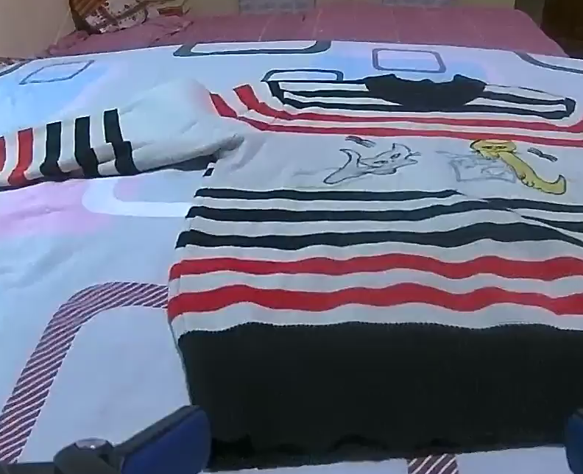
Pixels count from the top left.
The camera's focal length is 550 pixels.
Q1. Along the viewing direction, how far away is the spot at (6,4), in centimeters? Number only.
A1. 147.3

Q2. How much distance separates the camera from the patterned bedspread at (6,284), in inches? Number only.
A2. 14.8

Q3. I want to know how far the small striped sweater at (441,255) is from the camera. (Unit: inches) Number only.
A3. 14.7

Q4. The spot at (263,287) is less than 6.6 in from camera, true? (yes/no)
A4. No

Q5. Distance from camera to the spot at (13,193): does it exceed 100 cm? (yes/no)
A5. No

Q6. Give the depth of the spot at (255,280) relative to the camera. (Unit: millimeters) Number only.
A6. 362

